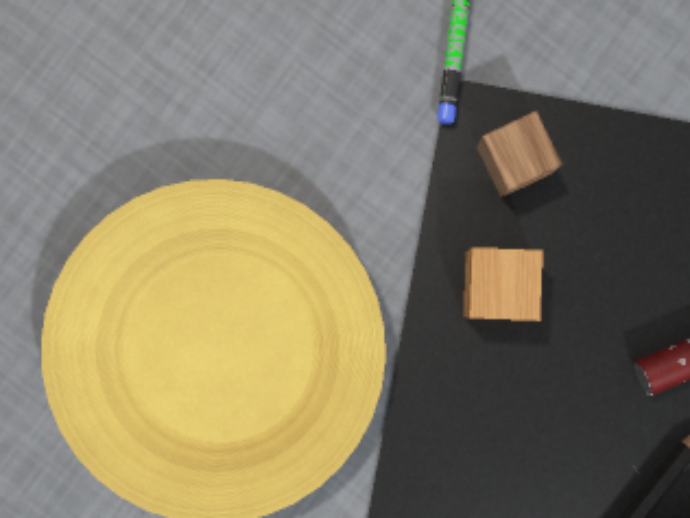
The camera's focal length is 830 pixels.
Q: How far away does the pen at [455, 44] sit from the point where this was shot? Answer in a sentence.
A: The camera sees the pen at [455, 44] at a depth of 0.412 meters.
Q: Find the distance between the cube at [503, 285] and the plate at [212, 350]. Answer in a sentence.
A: The distance from the cube at [503, 285] to the plate at [212, 350] is 0.148 meters.
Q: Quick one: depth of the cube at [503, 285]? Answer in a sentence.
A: Looking through the camera, the cube at [503, 285] is about 0.380 meters away.
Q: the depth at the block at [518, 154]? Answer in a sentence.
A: The camera is separated from the block at [518, 154] by 0.388 meters.
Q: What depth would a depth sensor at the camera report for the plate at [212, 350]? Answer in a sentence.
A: Measured from the camera, the plate at [212, 350] is 0.417 meters away.
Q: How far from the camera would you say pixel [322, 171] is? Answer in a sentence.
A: The range from the camera to pixel [322, 171] is 0.423 meters.
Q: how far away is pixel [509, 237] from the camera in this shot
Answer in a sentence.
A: By my estimate, pixel [509, 237] is 0.414 meters from the camera.
